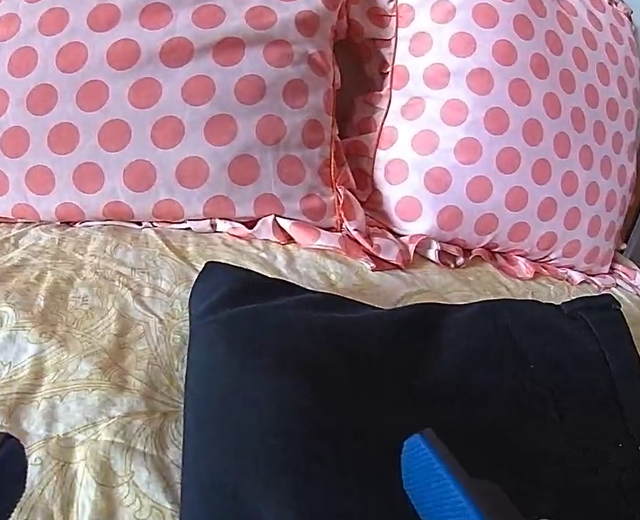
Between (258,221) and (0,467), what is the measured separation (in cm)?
34.4

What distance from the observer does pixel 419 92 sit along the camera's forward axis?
1.453 feet

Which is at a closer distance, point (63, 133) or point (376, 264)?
point (63, 133)

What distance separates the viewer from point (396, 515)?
6.44 inches

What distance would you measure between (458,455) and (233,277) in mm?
153

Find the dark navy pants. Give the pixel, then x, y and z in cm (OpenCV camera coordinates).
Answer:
(367, 457), at (2.3, 8.2, 18.1)

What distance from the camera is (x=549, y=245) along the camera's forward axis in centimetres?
48.9

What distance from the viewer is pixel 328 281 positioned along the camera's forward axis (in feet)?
1.22

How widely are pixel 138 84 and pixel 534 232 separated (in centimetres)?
42.5

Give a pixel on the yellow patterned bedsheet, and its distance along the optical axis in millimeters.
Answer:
[41, 361], 224 millimeters

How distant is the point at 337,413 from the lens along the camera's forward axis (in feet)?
0.65

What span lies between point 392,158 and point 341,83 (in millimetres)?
110

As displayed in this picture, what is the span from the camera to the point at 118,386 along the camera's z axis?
8.69 inches

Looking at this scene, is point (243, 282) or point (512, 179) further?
point (512, 179)

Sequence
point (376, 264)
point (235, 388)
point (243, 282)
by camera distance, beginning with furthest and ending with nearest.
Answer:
point (376, 264) > point (243, 282) > point (235, 388)

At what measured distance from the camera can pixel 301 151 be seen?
41.4 centimetres

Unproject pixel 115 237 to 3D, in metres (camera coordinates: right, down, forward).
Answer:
(-0.173, -0.022, 0.364)

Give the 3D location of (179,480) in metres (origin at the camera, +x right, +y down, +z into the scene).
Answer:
(-0.062, 0.102, 0.186)

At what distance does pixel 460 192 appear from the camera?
1.479ft
